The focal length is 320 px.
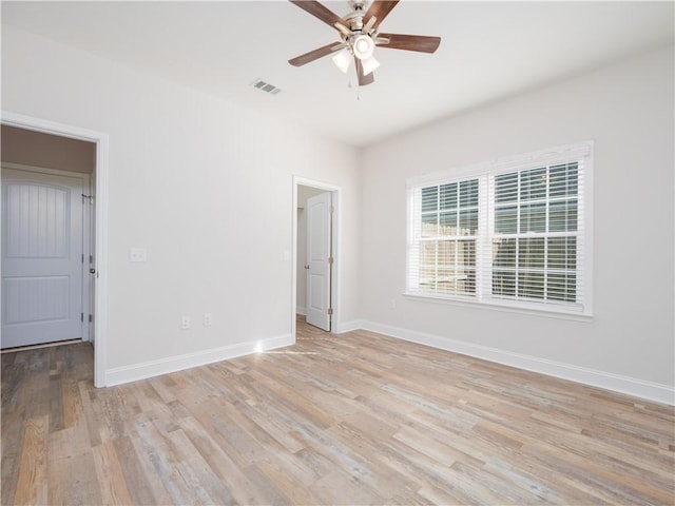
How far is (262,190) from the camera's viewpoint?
12.8 feet

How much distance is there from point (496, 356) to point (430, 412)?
1536 millimetres

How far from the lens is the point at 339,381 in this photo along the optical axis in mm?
2988

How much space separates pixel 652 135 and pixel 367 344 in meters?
3.48

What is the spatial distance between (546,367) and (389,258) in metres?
2.28

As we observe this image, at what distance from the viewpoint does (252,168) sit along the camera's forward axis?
3.80 meters

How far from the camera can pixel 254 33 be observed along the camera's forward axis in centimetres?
246

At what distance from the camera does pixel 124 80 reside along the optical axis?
291cm

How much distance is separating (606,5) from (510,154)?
4.69 feet

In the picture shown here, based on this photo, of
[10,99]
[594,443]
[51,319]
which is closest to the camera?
[594,443]

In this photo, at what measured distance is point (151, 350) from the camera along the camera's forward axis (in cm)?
307

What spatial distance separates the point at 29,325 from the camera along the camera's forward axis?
3881mm

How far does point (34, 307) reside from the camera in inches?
154

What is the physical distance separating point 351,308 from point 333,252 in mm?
928

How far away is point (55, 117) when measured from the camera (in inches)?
102

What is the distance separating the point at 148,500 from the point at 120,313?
1848mm

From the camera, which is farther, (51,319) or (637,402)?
(51,319)

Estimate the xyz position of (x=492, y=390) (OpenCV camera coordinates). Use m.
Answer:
(1.36, 1.21, 2.80)

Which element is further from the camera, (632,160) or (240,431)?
(632,160)

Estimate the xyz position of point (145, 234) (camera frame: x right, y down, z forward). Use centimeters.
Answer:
(-183, -18, 304)

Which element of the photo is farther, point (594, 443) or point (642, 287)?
point (642, 287)

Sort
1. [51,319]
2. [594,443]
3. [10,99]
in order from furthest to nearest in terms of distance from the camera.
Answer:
[51,319], [10,99], [594,443]

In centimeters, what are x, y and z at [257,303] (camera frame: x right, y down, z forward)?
(-97, 61, 387)
